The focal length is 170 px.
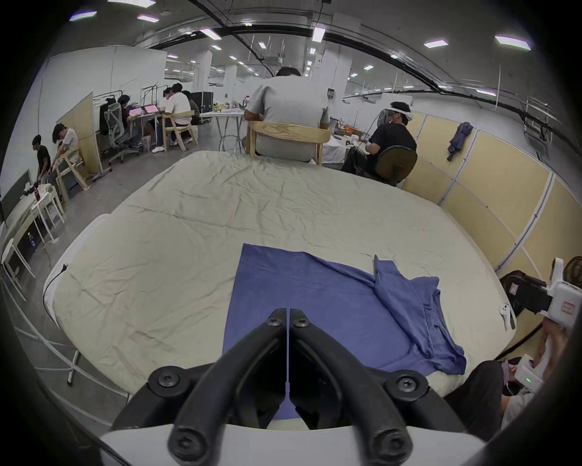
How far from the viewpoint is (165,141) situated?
2.20 metres

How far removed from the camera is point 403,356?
9.71 inches

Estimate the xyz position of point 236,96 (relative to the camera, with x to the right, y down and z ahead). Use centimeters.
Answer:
(-231.6, -579.5, 556.7)

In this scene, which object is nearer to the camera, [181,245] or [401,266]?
[181,245]

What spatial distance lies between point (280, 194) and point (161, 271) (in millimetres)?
484

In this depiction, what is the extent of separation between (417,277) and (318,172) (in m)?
0.72

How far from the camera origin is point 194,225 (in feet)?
1.45

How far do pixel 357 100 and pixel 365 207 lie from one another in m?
7.17

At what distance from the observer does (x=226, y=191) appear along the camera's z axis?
603 mm

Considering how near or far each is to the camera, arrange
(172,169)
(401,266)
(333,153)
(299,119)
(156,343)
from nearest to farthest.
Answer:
(156,343) → (401,266) → (172,169) → (299,119) → (333,153)

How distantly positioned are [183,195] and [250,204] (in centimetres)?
26.0

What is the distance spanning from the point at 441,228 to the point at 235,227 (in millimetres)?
1067

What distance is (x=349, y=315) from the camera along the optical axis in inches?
12.96

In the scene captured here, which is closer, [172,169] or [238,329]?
[238,329]

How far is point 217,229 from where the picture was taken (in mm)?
451

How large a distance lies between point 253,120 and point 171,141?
2.68m

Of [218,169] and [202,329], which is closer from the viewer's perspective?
[202,329]

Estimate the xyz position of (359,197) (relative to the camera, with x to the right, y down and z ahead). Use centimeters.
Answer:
(32.5, -17.5, 77.3)

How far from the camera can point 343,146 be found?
1.82 meters

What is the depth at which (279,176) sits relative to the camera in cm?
78.2

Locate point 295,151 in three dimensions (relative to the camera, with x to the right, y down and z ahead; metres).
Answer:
(0.027, -0.505, 0.983)

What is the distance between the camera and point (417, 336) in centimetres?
27.1

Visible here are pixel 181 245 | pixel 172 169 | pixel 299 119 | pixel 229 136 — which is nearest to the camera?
pixel 181 245
